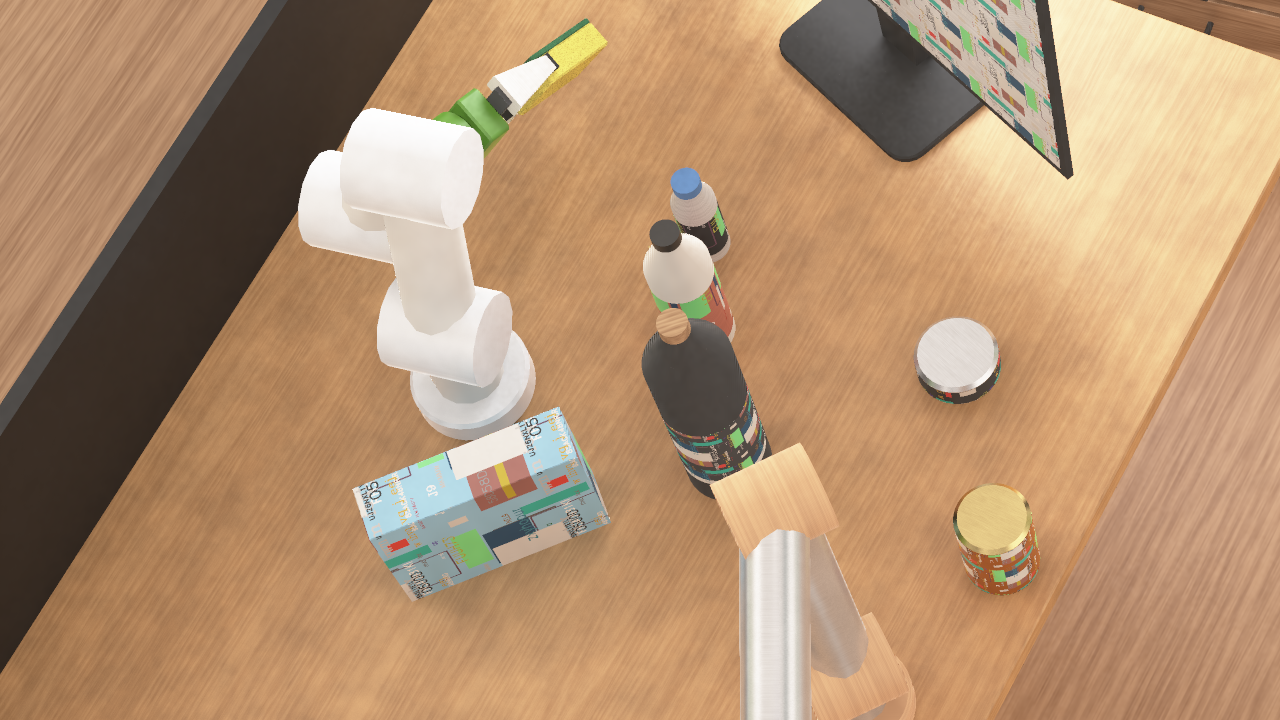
Query: Estimate, in the real 3D scene, the distance from the spot at (418,593) to the bottle at (703,399). Answer in a sentence.
Result: The vector from the spot at (418,593) to the bottle at (703,399) has a length of 1.3 feet.
Query: How far is the spot at (831,114) away from the can at (957,360)? Answer in a sentence.
Result: The 3D distance between the spot at (831,114) and the can at (957,360) comes to 1.1 feet.
Query: For this image, determine the depth of the spot at (418,593). Answer in a sentence.
Result: The estimated depth of the spot at (418,593) from the camera is 10.2 feet.
Query: How long would a straight line from the spot at (572,75) to the spot at (673,212) be? Answer in a sentence.
Result: Measured in 3D, the distance from the spot at (572,75) to the spot at (673,212) is 0.6 feet.
Query: Roughly how far is the spot at (185,14) from the spot at (1154,679) in the actual scene? Answer in a sentence.
Result: The 3D distance between the spot at (185,14) and the spot at (1154,679) comes to 5.6 feet.
Query: quick check: the bottle at (703,399) or the spot at (1154,679) closer to cam? Answer in a sentence.
Result: Between the bottle at (703,399) and the spot at (1154,679), the one closer to the camera is the bottle at (703,399).
